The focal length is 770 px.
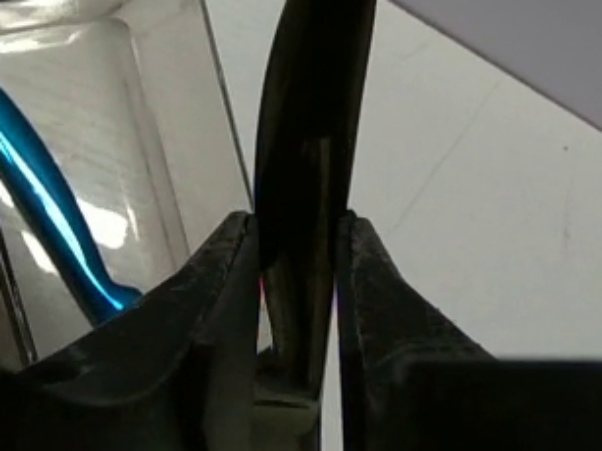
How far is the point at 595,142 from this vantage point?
43.3cm

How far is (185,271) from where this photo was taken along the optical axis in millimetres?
113

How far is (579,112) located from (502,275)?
0.345ft

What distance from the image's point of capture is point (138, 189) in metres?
0.29

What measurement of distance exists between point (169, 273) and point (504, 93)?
202 mm

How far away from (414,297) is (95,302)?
0.636 feet

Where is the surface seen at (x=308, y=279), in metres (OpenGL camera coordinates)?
(0.002, -0.010, -0.148)

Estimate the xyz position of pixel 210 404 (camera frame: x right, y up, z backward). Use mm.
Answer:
(-9, -18, -82)

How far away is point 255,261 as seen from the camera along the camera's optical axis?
0.12m

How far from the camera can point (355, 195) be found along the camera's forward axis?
1.128 feet

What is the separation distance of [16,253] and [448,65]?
0.22 metres

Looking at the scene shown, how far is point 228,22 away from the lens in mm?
308

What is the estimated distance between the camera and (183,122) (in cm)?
29.8

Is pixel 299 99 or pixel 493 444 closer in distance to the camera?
pixel 493 444

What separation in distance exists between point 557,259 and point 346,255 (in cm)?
32.7

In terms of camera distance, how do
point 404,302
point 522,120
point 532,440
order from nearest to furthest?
point 532,440 < point 404,302 < point 522,120

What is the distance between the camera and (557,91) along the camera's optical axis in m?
0.40

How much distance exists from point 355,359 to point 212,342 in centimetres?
1.6

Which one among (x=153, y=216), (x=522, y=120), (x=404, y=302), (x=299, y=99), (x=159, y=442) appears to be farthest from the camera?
(x=522, y=120)

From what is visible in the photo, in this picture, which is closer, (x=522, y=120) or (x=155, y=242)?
(x=155, y=242)

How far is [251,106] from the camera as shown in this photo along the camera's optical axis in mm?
316

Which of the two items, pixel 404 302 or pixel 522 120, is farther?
pixel 522 120

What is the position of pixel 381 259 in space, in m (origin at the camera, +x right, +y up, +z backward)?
(0.012, -0.005, -0.117)
